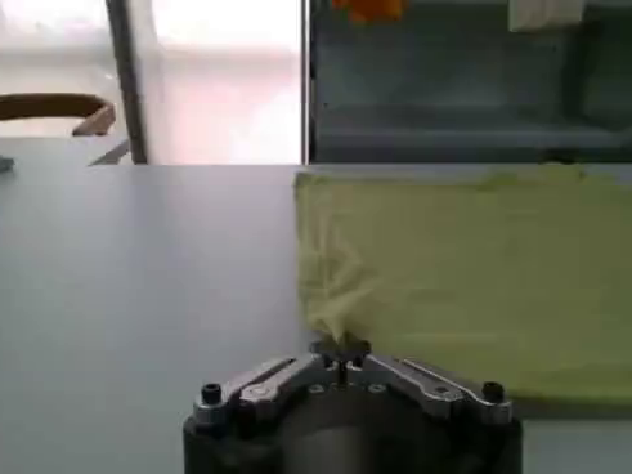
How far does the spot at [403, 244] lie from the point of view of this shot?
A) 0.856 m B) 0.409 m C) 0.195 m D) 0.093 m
B)

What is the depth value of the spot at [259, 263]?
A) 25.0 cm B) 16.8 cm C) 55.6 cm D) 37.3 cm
D)

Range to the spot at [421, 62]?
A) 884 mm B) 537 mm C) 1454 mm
C)

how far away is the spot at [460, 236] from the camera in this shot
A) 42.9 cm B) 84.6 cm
A)

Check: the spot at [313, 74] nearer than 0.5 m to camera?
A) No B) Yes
A)

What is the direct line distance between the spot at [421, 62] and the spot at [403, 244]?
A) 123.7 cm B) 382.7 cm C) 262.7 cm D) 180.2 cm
A)

